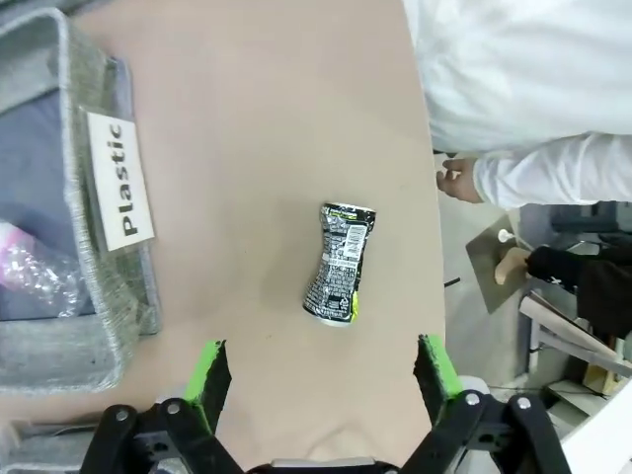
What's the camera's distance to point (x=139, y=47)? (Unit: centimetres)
28.3 cm
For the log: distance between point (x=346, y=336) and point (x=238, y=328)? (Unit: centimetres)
11.4 cm
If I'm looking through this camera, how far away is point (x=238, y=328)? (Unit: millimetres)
340 mm
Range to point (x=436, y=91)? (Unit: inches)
15.9 in
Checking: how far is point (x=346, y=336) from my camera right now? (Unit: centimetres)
37.2 cm
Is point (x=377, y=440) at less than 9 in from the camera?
no
